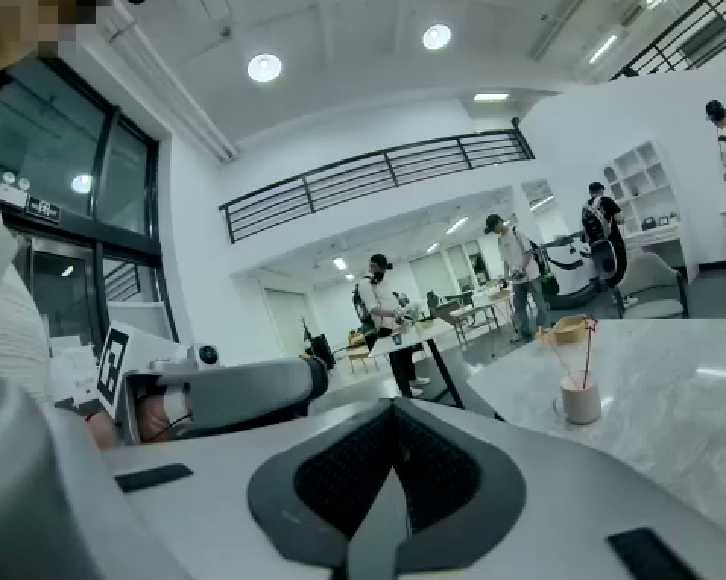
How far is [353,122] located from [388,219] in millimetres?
2115

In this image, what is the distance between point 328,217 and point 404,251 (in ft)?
6.66

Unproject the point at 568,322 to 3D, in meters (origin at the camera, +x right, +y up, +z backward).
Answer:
(0.868, -0.144, -0.744)

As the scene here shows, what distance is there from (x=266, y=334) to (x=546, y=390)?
14.314 ft

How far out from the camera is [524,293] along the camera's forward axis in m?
2.44

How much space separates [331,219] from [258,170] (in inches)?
69.27

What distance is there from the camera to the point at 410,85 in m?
3.47

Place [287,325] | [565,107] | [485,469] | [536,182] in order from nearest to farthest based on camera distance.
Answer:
1. [485,469]
2. [565,107]
3. [536,182]
4. [287,325]

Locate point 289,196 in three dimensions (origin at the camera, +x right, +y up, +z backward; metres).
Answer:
(-1.281, 1.580, -3.732)

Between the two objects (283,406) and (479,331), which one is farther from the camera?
(479,331)

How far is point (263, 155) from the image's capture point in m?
3.81

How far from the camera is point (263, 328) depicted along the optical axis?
4106 millimetres

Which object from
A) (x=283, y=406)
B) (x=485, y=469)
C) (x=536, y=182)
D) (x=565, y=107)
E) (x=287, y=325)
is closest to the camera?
(x=485, y=469)

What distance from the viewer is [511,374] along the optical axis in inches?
26.60

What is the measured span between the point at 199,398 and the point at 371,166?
4.22m

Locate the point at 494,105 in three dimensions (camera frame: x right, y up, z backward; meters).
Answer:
(2.797, 4.167, -3.756)

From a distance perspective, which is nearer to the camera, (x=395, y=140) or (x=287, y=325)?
(x=395, y=140)

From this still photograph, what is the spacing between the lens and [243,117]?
338.8 centimetres

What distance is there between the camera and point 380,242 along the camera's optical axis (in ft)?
14.58

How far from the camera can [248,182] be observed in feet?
12.39

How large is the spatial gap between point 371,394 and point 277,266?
2871mm

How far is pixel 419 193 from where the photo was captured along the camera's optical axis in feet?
11.59

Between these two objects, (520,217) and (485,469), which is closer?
(485,469)
